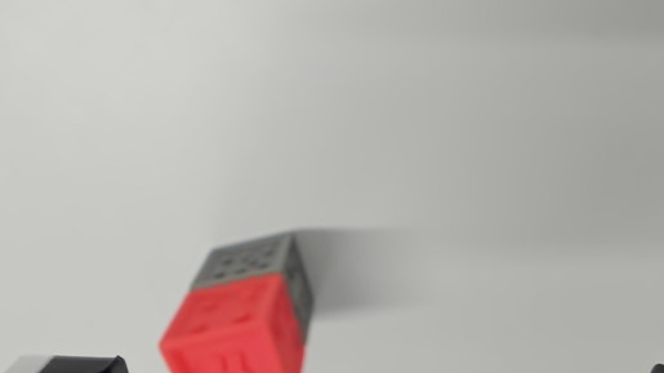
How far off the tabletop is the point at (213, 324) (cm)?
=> 9.5
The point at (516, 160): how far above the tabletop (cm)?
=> 0.0
